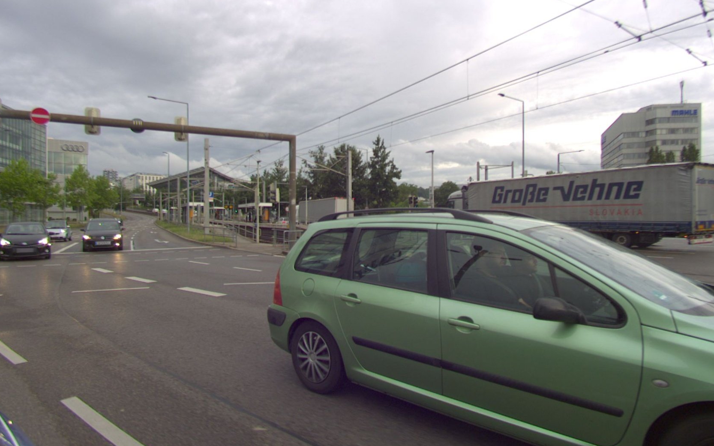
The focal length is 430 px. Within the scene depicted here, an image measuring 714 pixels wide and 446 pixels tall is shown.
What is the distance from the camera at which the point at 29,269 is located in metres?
13.0

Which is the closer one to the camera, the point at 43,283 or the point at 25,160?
the point at 43,283

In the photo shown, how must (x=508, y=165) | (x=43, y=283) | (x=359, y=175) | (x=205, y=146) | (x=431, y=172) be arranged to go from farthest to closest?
(x=359, y=175), (x=508, y=165), (x=205, y=146), (x=431, y=172), (x=43, y=283)

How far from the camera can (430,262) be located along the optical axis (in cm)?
311

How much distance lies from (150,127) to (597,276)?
17.4 meters

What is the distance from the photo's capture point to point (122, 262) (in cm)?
1518

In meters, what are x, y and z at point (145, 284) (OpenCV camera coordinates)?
(-4.93, 1.39, 9.88)

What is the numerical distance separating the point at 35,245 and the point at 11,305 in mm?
11641

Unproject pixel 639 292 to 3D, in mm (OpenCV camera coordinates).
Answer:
(1905, 454, 2942)

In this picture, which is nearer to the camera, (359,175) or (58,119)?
(58,119)

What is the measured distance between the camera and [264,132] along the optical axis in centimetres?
1920

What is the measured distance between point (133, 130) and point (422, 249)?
17.0 metres

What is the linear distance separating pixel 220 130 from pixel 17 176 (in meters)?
50.4

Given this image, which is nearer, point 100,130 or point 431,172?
point 100,130

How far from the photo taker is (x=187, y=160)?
120ft

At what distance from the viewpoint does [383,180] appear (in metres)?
57.1

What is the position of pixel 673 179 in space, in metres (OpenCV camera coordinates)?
(14.65, -1.95, 20.16)

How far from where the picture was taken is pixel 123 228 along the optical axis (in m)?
22.2

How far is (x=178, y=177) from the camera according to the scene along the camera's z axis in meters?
58.9

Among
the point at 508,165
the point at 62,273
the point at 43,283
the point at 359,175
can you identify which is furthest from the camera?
the point at 359,175

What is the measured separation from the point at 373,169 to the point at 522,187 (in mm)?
32024

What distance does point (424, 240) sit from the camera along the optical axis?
9.98 ft

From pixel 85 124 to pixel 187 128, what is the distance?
373 centimetres
